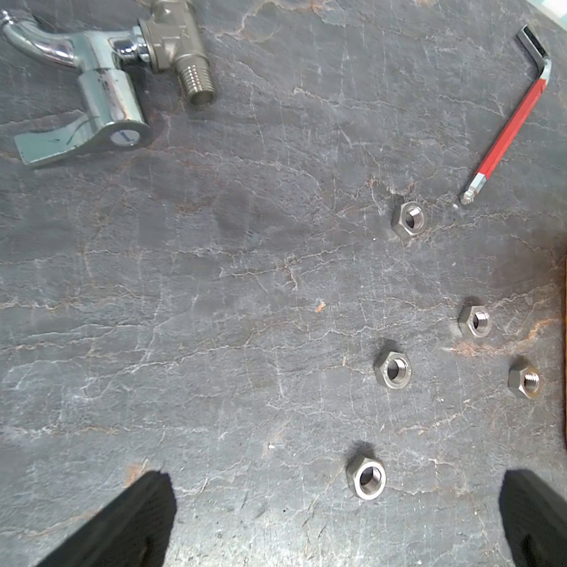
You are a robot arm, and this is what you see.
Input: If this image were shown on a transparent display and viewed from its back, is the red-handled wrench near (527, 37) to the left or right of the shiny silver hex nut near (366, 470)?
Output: left
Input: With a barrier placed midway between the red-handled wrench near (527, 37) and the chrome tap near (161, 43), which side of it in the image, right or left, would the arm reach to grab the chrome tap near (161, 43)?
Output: left
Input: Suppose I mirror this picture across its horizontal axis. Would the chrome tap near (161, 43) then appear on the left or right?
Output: left
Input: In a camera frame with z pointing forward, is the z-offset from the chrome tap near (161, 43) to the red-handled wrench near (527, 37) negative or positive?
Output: positive
